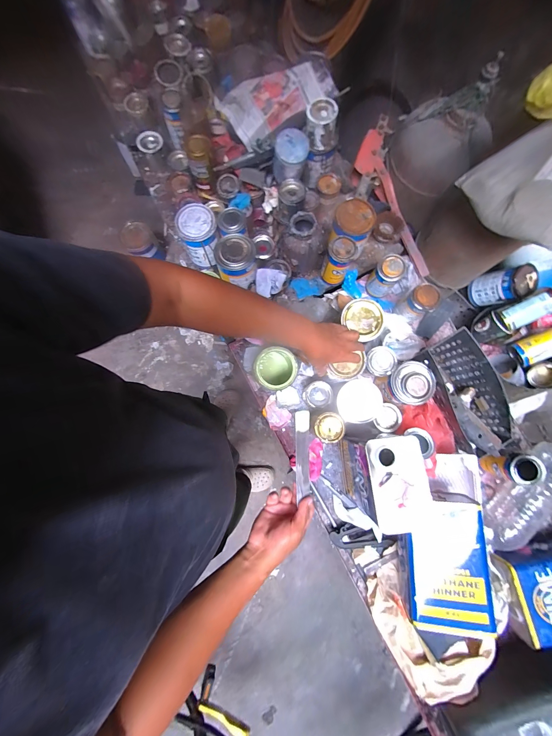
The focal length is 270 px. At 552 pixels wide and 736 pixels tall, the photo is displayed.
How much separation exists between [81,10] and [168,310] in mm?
1170

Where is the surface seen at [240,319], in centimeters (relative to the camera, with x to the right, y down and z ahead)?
(-5.4, -7.4, 40.9)

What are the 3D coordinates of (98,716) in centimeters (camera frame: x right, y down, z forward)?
(-12.7, 24.9, 19.3)

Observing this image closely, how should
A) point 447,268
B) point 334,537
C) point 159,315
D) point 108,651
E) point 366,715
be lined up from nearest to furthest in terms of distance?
point 108,651 → point 159,315 → point 334,537 → point 447,268 → point 366,715

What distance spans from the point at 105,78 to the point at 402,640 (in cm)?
179.5

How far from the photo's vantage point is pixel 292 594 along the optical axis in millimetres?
1293

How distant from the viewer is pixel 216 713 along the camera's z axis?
0.963 m

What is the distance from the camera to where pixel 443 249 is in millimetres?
787

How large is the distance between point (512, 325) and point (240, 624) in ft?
5.301

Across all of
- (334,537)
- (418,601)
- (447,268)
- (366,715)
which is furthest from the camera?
(366,715)

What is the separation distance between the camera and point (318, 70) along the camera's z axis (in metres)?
0.679

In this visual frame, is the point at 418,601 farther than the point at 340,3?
No

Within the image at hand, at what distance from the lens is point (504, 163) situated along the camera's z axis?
506 mm

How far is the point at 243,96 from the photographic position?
69.4 centimetres

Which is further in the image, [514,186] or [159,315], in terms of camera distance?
[514,186]

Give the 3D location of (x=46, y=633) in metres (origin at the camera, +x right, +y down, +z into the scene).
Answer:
(-0.148, 0.171, 0.174)

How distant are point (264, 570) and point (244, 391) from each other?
99.8 cm

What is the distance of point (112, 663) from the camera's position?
0.204 m

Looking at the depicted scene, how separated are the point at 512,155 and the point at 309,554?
5.180ft

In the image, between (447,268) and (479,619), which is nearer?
(479,619)

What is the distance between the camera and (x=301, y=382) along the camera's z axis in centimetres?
78.3

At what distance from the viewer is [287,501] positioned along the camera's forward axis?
515 mm

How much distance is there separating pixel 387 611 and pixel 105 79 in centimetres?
174.3
